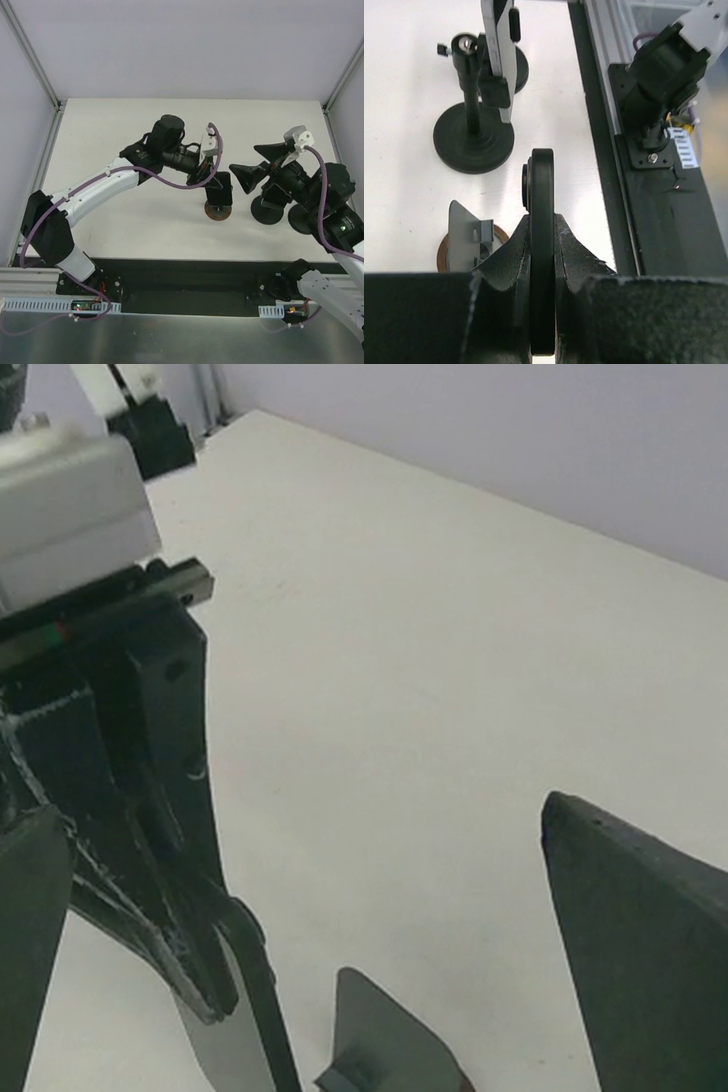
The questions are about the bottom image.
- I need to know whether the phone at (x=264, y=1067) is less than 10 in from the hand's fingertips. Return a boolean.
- true
